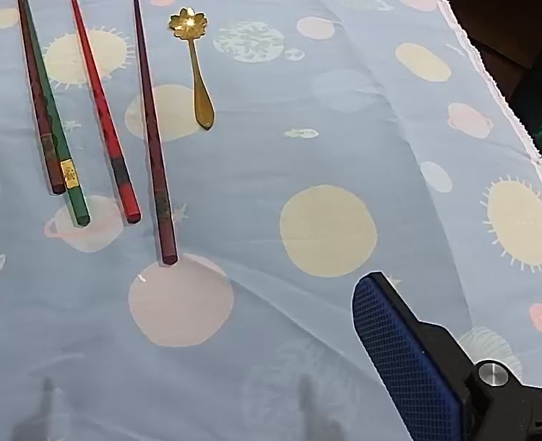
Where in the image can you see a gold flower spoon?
(197, 70)

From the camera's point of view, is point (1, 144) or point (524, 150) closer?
point (1, 144)

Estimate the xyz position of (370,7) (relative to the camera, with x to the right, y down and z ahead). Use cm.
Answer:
(9.9, -18.8, 37.1)

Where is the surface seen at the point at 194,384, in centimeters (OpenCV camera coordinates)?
(-3.0, 7.2, 18.3)

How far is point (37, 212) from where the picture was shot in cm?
21.5

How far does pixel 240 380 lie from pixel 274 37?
25.1 centimetres

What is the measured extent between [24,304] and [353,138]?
0.698 ft

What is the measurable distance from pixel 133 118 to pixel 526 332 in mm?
271

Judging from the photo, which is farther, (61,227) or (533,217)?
(533,217)

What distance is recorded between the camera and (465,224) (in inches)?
10.04

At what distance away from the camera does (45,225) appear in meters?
0.212

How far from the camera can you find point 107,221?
0.221m

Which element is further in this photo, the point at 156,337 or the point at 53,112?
the point at 53,112

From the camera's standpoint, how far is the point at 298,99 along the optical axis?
29.1 cm

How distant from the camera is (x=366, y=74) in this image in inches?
12.49

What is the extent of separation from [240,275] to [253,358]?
41 mm

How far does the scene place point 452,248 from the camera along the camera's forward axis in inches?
9.64

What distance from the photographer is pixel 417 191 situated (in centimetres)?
26.3
